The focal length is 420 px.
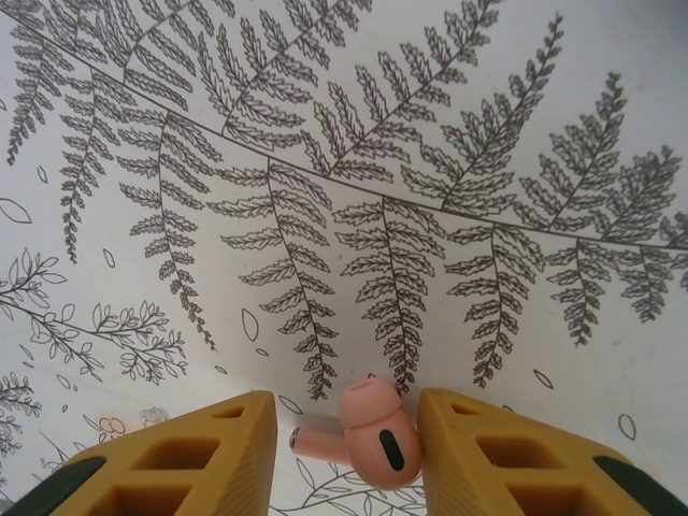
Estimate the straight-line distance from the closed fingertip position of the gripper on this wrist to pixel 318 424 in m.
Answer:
0.014

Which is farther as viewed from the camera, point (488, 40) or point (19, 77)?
point (19, 77)

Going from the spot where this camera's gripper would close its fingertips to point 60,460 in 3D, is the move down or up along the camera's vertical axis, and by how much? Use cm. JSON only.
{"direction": "down", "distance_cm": 3.1}

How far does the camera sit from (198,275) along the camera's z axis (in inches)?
3.94

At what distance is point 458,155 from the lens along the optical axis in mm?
77

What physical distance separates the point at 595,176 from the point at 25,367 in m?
0.156

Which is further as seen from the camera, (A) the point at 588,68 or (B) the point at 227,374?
(B) the point at 227,374

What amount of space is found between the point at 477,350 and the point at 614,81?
0.177 feet

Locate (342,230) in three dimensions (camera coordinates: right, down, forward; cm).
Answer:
(-0.1, -0.5, 8.7)

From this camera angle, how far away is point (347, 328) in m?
0.093

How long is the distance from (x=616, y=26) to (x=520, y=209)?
0.031 metres

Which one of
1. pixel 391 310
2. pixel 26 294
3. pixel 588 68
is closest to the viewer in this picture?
pixel 588 68

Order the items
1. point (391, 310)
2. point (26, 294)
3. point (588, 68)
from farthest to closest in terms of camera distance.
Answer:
1. point (26, 294)
2. point (391, 310)
3. point (588, 68)

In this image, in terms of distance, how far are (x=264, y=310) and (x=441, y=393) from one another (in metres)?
0.043

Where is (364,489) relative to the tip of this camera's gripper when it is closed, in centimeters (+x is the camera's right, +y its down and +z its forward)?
(0.4, 2.4, 1.2)

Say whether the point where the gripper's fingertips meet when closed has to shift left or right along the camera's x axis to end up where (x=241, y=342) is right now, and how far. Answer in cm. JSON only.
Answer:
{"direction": "left", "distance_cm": 2.6}

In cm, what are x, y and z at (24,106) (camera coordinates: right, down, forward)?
(-7.6, -3.6, 9.9)

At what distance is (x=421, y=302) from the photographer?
8.7cm

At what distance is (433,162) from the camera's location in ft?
0.259

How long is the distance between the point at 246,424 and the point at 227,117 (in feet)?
0.197

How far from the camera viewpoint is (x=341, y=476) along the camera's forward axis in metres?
0.106

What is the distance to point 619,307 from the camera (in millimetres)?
77

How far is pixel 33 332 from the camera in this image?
4.75 inches

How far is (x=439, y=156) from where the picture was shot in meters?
0.078

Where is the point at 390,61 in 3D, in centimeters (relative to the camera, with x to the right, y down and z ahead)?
(0.8, -3.5, 7.6)

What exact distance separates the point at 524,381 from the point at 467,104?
56 millimetres

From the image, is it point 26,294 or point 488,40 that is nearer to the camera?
point 488,40
